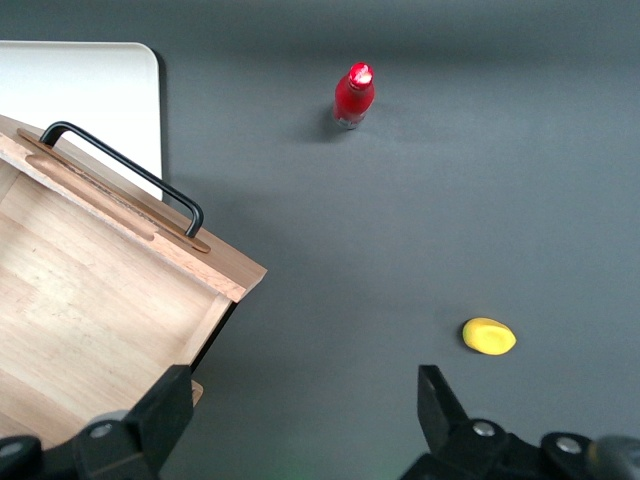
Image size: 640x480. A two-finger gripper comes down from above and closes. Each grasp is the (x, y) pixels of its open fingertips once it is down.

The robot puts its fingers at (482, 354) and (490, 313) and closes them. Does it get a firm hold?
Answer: Yes

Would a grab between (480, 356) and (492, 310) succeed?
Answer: Yes

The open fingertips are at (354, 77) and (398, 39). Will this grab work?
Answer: No

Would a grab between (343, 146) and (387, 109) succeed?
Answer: No

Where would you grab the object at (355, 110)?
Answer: [[336, 81], [379, 96]]

